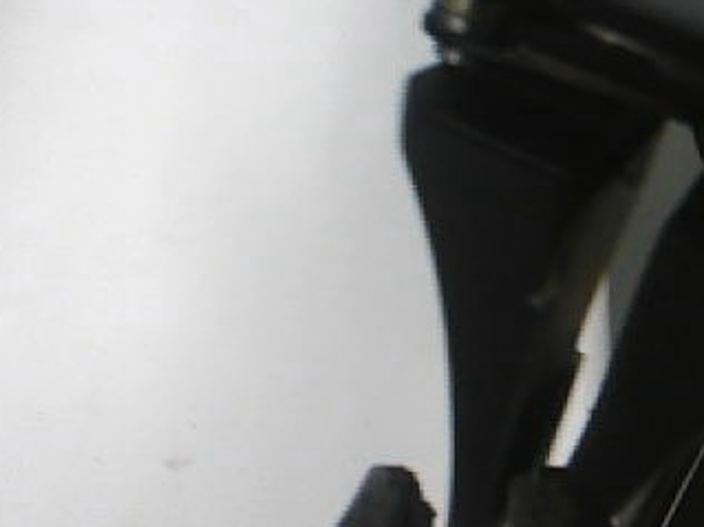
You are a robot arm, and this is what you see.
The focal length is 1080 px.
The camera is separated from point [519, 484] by 0.121 metres.
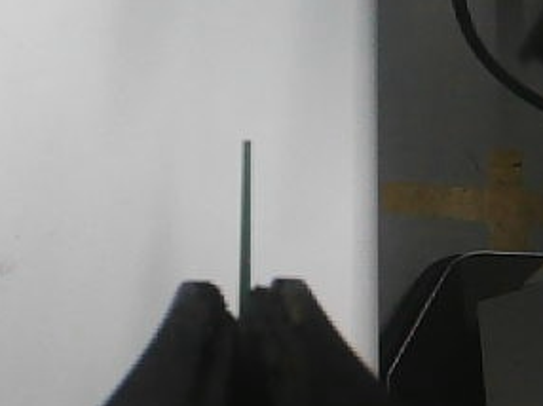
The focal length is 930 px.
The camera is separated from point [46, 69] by 0.304 metres.
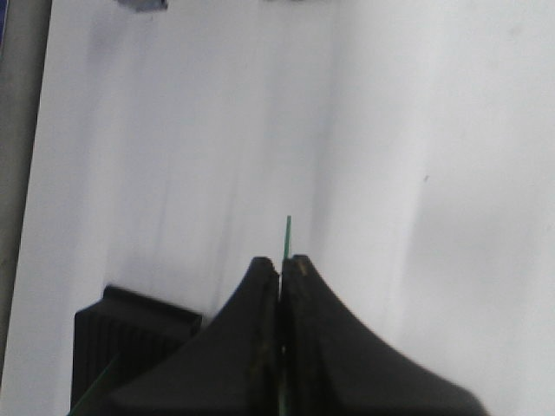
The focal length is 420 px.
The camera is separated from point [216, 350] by 0.072 metres.
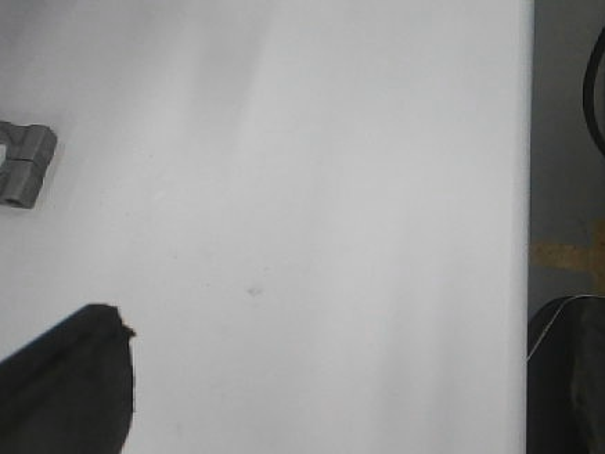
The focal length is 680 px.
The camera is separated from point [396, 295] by 0.280 metres.
